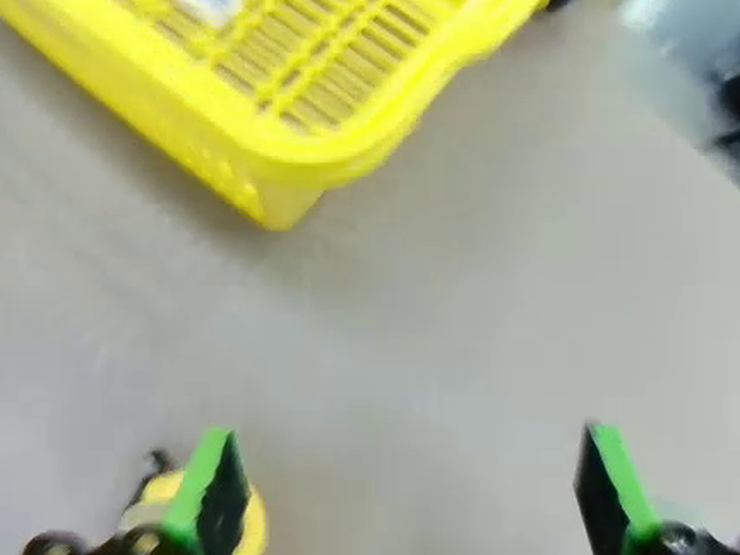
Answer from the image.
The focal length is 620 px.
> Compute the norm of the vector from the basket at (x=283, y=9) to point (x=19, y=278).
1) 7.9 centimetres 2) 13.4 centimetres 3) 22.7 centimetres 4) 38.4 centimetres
3
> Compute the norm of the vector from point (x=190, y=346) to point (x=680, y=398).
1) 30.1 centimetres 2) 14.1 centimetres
1
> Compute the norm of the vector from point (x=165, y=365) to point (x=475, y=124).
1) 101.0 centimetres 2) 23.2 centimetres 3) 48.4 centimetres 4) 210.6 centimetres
2
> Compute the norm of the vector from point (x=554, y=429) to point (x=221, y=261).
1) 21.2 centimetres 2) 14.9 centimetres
1
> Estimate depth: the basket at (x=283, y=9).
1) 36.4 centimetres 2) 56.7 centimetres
1
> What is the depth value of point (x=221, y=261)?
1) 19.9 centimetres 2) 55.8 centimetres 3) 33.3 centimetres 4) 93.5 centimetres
3
